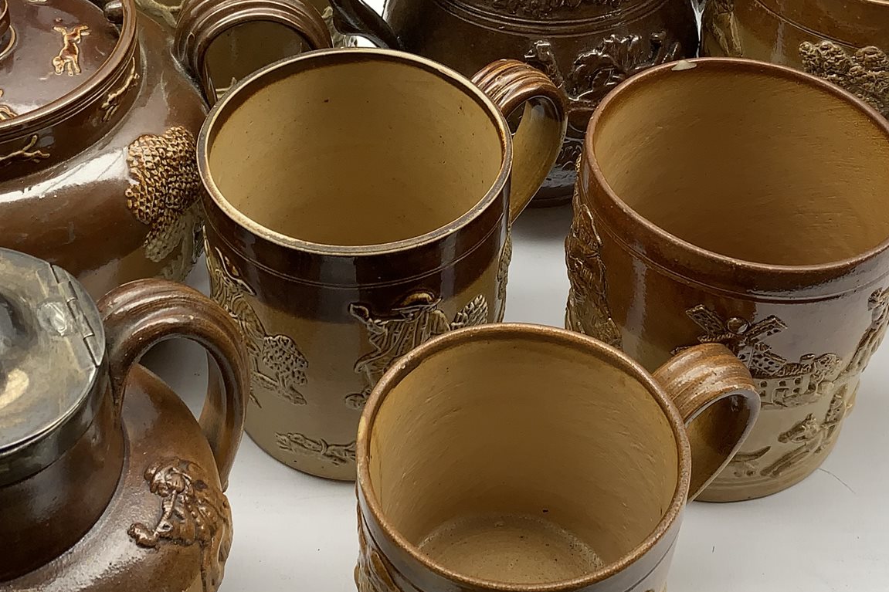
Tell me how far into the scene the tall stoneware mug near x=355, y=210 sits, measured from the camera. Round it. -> The depth is 68 cm.
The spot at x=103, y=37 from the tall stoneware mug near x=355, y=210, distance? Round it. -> The distance is about 11 cm.
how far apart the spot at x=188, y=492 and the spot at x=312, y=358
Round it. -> About 7 cm.
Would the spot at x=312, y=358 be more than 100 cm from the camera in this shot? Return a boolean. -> false
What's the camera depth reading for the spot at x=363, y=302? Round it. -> Estimated at 59 cm.
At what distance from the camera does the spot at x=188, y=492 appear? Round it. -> It's roughly 55 cm from the lens.
